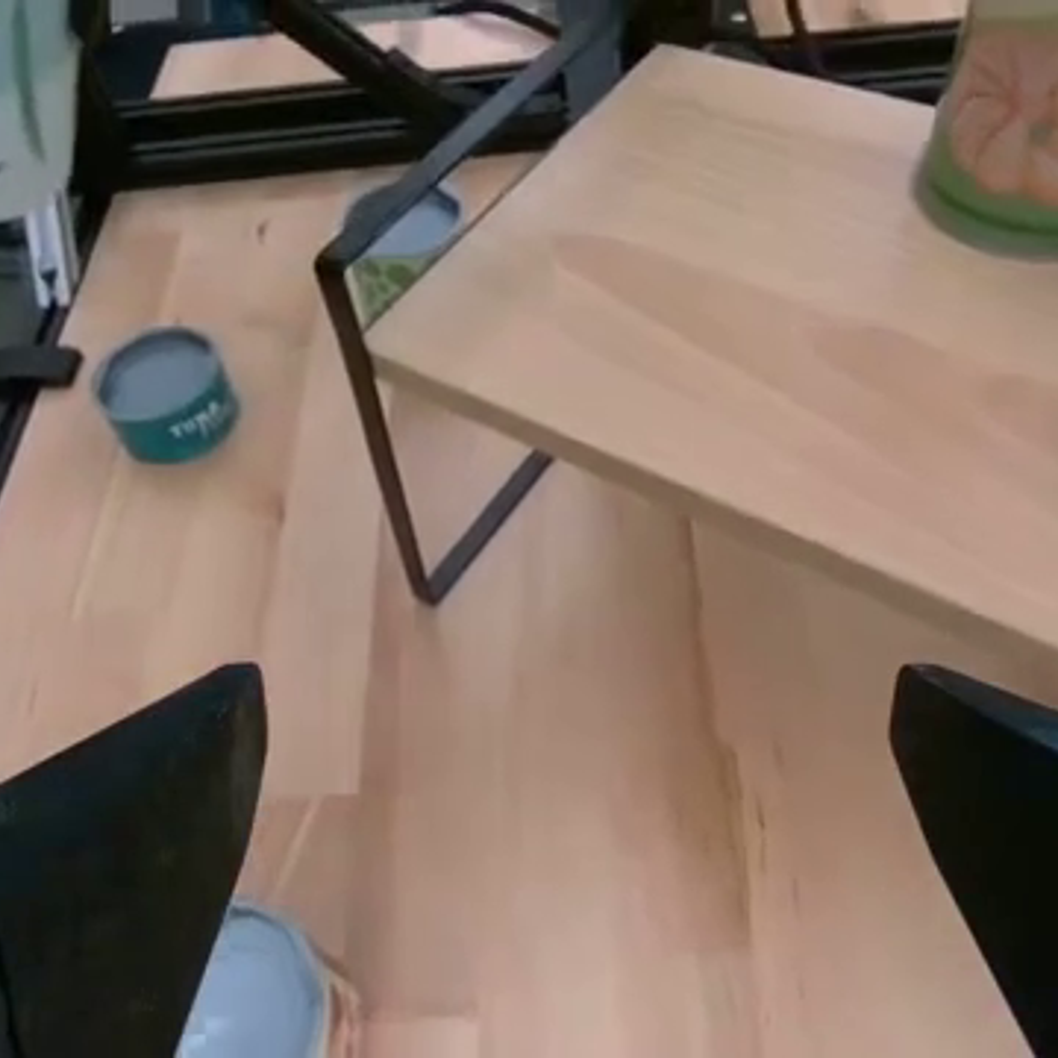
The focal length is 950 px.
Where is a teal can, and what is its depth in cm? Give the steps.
Location: (163, 383)
Opposite edges: (113, 424), (223, 369)
Span in the image = sqrt((223 - 113)^2 + (424 - 369)^2) = 123 px
Physical span ≈ 5.8 cm
Depth = focal length * physical span / span in the image = 950 * 5.8 / 123 = 44.8 cm
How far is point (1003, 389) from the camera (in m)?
0.26
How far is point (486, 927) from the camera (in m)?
0.33
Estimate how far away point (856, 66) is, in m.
0.60
